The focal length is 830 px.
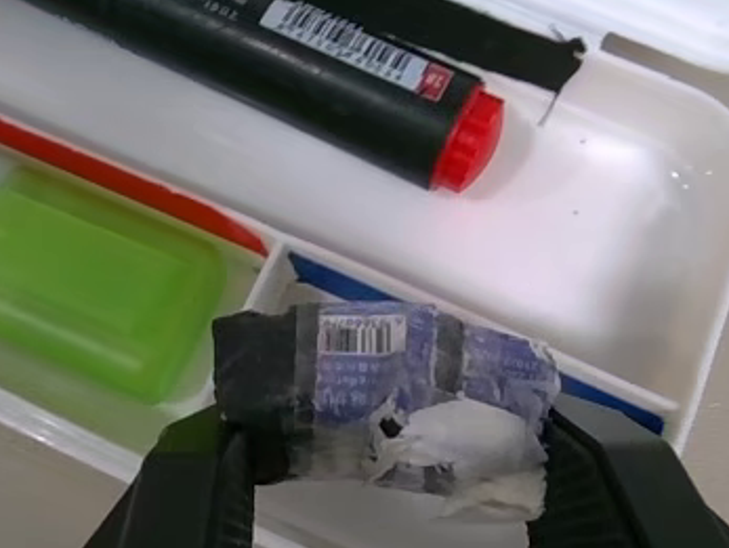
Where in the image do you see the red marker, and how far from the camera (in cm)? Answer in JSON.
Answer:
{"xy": [181, 7], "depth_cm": 12.8}

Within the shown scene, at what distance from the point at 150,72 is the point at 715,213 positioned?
0.305 feet

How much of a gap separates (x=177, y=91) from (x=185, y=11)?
0.046 feet

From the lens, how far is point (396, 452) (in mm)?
83

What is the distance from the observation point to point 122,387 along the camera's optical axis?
0.113 meters

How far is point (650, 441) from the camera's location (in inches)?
3.17

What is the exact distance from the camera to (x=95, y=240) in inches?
4.62

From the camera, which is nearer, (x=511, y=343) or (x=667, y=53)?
(x=511, y=343)

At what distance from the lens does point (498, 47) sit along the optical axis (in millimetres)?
132

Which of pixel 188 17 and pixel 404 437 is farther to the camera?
pixel 188 17

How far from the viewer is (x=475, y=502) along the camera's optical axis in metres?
0.086

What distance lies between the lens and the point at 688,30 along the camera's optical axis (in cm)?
12.9

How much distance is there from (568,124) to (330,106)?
3.9 cm

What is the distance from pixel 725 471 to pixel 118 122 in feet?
0.356

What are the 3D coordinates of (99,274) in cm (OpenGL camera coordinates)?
(-3.7, 0.0, -11.6)

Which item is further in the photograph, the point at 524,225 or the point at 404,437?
the point at 524,225

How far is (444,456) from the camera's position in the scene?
0.083 m

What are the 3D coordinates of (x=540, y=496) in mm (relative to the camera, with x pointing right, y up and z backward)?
(19, -24, -88)
